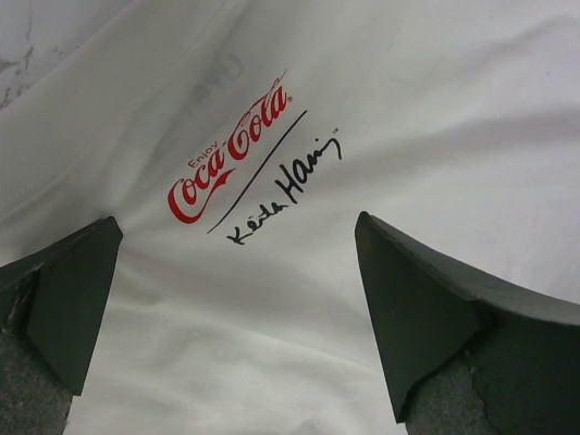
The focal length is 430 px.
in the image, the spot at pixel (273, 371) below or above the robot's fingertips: below
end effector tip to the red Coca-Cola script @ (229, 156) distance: 1 inch
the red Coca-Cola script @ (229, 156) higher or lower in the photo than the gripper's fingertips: higher
